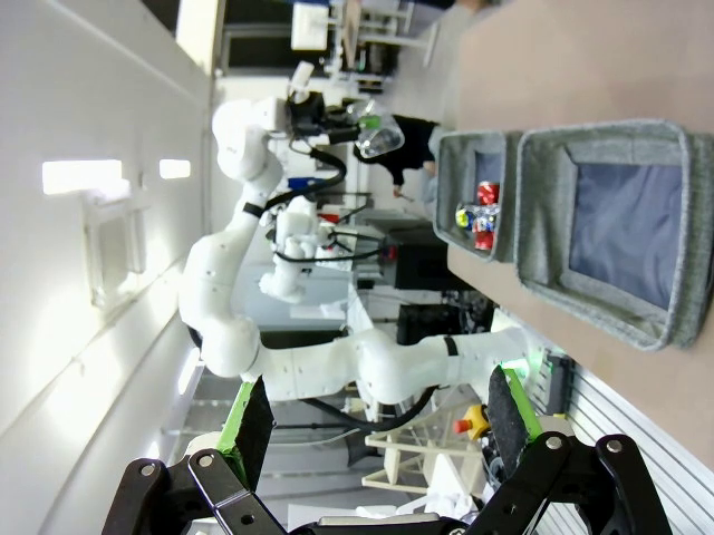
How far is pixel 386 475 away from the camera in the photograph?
2457 mm

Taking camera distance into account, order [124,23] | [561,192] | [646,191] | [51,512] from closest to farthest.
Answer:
[646,191] → [561,192] → [51,512] → [124,23]

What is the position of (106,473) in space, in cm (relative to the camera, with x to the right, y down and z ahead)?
(-165.4, 130.9, 215.8)

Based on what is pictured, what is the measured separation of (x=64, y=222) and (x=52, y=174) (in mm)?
294

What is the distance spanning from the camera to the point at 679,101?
31.4 centimetres

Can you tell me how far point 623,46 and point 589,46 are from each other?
0.233 feet

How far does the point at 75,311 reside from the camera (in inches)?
80.65

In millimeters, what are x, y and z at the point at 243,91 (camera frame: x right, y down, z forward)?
(-1638, -2722, 5495)

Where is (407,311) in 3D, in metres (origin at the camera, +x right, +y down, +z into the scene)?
(0.377, 0.250, 2.926)

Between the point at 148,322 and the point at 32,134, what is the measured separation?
201.2 centimetres

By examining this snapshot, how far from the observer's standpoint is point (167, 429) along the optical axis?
346.2 centimetres

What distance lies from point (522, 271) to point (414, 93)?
3.99 metres

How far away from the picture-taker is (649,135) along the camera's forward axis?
33.4cm

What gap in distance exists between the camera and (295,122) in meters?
0.76

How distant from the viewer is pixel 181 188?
4299mm

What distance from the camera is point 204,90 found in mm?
4974

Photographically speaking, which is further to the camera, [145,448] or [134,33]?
[145,448]

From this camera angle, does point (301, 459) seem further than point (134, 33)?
Yes

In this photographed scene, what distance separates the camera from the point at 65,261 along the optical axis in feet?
6.42

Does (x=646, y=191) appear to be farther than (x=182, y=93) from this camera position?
No

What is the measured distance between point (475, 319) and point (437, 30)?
263.3cm

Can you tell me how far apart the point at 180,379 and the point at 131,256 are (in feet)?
5.71

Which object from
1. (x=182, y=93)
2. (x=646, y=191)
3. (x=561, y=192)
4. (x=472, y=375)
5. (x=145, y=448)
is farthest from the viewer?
(x=182, y=93)
